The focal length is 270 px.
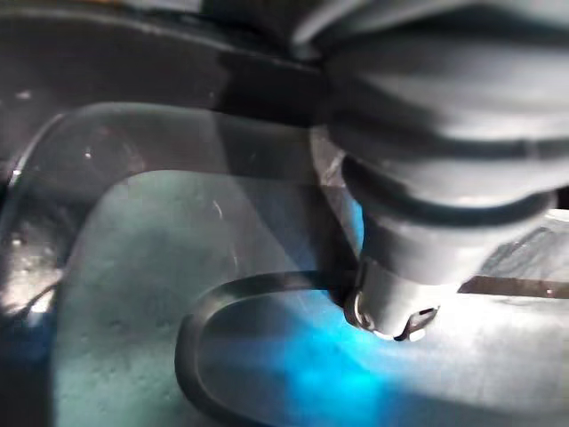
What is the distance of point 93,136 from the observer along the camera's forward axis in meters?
0.126

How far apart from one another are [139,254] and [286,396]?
10.0 centimetres

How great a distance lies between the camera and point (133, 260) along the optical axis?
129 mm

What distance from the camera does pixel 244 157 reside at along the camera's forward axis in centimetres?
12.5

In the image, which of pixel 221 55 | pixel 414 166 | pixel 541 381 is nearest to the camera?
pixel 414 166

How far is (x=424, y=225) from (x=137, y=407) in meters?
0.150

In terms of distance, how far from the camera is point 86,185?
131mm

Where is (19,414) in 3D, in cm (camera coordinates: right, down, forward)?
(-12.3, 8.6, 11.8)

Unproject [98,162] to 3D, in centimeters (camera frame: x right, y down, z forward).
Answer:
(-9.3, -2.9, 13.0)

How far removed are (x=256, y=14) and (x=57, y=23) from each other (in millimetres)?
111

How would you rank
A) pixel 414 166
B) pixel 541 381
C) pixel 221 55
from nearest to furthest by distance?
pixel 414 166
pixel 221 55
pixel 541 381

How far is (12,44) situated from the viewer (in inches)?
4.18

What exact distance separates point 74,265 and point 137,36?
0.105 meters

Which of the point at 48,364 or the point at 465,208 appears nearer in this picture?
the point at 465,208

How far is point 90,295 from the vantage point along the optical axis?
127mm

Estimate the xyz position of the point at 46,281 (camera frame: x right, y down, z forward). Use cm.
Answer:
(-11.2, 2.7, 12.3)

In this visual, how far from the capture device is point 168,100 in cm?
12.1

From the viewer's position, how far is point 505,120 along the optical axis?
5.4 cm

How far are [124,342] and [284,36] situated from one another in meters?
0.142

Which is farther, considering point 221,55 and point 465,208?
point 221,55

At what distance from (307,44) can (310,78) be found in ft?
0.146

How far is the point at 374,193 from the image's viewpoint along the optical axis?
74 mm

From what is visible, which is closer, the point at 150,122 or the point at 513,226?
the point at 513,226
